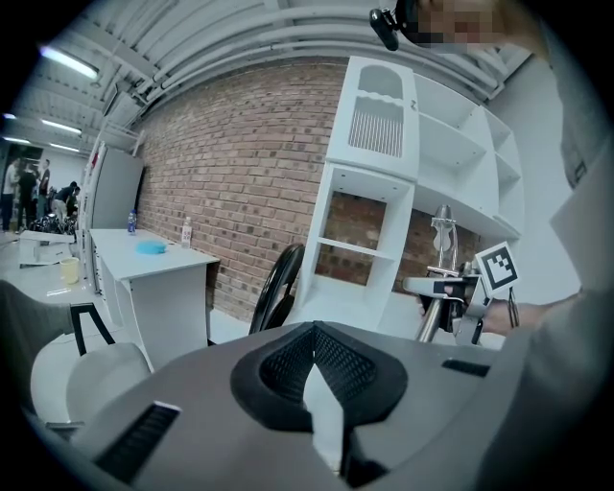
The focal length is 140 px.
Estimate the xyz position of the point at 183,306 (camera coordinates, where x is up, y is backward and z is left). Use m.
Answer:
(-0.330, -0.620, 0.689)

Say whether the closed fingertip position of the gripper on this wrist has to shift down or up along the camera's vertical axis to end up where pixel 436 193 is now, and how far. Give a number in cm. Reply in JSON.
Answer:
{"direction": "up", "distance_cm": 23.7}

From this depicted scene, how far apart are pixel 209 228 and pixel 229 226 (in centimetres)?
17.4

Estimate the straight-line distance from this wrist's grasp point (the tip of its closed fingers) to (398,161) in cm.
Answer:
49.1

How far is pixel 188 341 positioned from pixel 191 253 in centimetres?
57.4

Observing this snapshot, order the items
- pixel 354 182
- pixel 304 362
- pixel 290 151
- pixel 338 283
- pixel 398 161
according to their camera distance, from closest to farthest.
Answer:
1. pixel 304 362
2. pixel 398 161
3. pixel 354 182
4. pixel 338 283
5. pixel 290 151

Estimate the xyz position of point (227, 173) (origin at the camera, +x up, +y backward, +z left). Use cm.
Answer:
(47.7, -80.7, 52.1)

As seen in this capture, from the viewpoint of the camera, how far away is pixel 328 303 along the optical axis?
551 millimetres

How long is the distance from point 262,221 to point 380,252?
625mm

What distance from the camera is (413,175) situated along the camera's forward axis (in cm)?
36.4

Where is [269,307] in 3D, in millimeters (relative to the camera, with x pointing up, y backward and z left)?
(-119, -266, 77)

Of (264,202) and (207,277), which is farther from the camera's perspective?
(207,277)

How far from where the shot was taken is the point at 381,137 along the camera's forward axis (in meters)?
0.38

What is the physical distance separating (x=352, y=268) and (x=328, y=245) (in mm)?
172

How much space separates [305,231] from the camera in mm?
750

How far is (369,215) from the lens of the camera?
2.270ft

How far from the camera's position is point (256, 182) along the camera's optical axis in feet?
2.55

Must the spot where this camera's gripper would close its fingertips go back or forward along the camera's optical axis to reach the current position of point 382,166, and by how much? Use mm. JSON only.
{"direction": "forward", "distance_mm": 270}

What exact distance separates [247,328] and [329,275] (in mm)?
638

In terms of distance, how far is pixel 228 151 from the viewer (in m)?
0.80

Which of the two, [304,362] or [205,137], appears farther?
[205,137]

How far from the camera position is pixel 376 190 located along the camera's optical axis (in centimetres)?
50.2

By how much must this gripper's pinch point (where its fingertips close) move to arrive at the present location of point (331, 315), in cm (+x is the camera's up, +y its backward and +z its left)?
(-18.4, -35.4, -7.0)

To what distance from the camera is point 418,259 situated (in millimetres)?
663

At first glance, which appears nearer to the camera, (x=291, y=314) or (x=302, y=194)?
(x=291, y=314)

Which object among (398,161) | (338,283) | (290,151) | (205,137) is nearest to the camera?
(398,161)

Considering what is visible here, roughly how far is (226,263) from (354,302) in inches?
30.18
